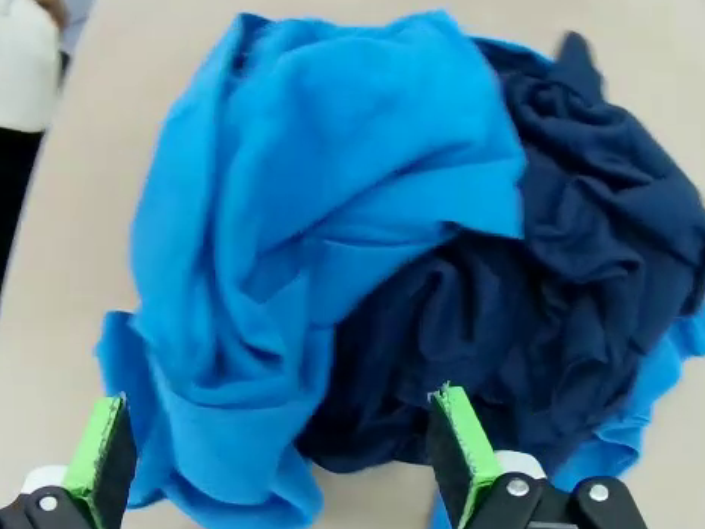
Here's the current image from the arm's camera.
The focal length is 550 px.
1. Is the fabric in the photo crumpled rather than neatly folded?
Yes, it is crumpled.
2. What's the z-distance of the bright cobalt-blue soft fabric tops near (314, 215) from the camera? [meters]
0.20
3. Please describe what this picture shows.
The picture shows a crumpled pile of bright blue and dark navy fabric on a pale beige surface, with two green-tipped black gripper parts at the lower edge.
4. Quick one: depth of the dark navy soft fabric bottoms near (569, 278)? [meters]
0.23
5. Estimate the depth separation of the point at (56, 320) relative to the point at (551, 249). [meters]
0.12
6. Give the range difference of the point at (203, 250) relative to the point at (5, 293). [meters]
-0.17
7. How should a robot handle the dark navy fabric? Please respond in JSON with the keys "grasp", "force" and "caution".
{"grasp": "pinch a raised fold of the navy fabric between the fingers", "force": "gentle but firm enough to prevent slipping", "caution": "lift slowly so that the adjacent blue fabric is not dragged along"}
